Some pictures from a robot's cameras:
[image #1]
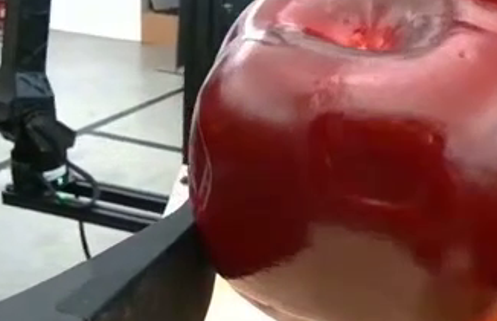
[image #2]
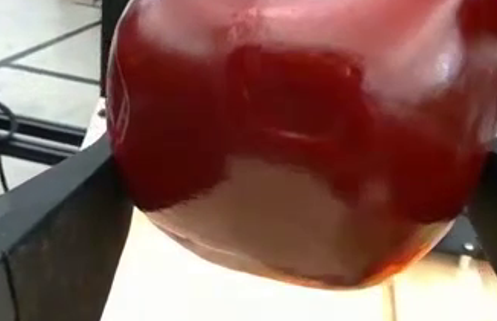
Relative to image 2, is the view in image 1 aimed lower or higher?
higher
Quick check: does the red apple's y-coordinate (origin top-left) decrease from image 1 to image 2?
yes
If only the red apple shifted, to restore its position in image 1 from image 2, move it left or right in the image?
right
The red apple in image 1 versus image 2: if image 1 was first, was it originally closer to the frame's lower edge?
yes
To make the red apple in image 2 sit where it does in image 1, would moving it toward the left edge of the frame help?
no
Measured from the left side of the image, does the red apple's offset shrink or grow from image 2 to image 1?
grow
